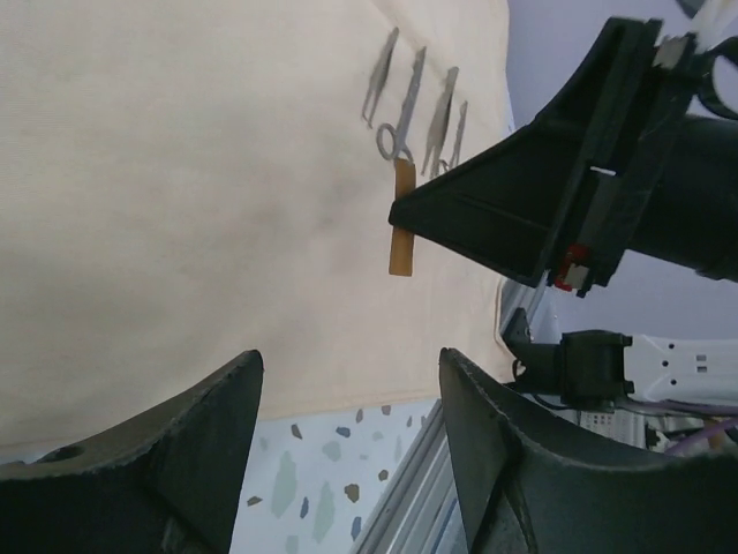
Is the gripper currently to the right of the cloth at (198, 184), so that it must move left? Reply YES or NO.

YES

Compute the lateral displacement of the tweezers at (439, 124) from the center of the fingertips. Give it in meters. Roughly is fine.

To line the gripper up with the tweezers at (439, 124), it needs to move 0.07m right.

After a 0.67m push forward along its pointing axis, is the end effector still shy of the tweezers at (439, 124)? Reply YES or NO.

NO

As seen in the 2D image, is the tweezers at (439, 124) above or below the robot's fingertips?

In the 2D image, the tweezers at (439, 124) is above the robot's fingertips.

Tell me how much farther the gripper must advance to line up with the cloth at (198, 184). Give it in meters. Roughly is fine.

Projected onto the approach axis, the distance from the fingertips to the cloth at (198, 184) comes to 0.09m.

